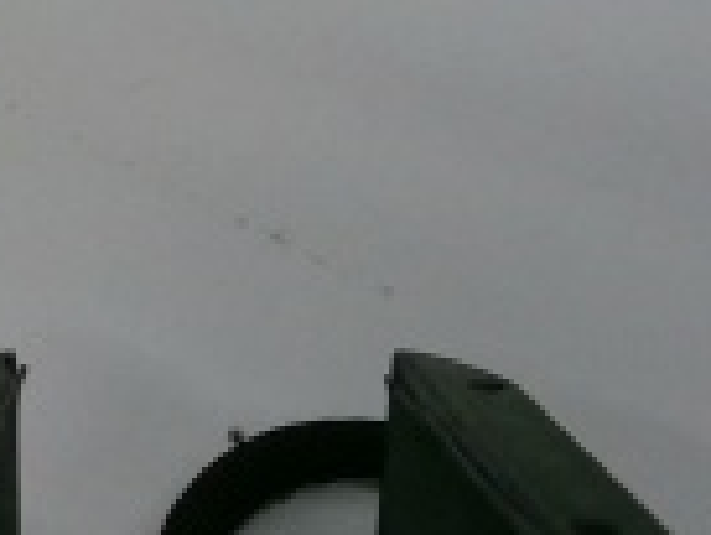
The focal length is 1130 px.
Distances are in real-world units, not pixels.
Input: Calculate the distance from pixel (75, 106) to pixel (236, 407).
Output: 5.2 centimetres
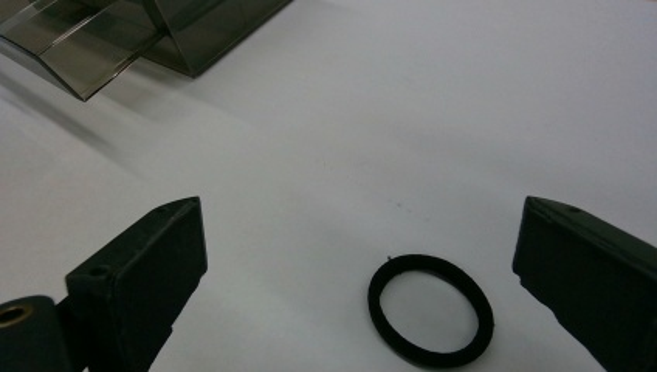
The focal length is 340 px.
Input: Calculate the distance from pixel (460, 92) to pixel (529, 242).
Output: 14.9 centimetres
